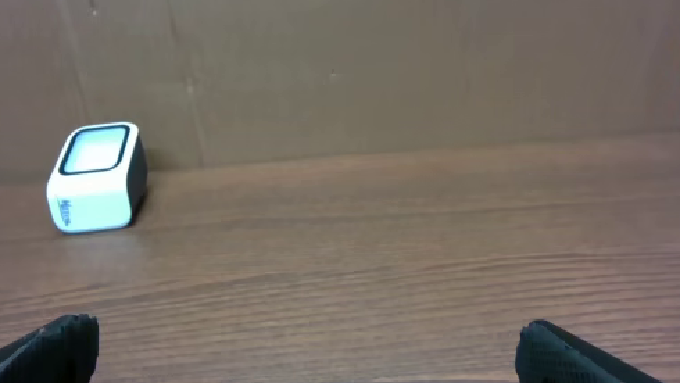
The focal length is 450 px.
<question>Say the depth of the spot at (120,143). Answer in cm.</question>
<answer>It's 51.3 cm away.</answer>
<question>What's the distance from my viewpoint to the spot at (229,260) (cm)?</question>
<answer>It's about 43.3 cm away.</answer>
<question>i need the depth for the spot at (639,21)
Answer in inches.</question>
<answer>Around 23.0 in.</answer>
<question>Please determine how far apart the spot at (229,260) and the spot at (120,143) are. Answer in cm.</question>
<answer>It comes to 21.3 cm.</answer>
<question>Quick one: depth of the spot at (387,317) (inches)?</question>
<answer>Looks like 14.0 in.</answer>
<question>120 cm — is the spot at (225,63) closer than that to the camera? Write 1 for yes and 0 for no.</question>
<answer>1</answer>
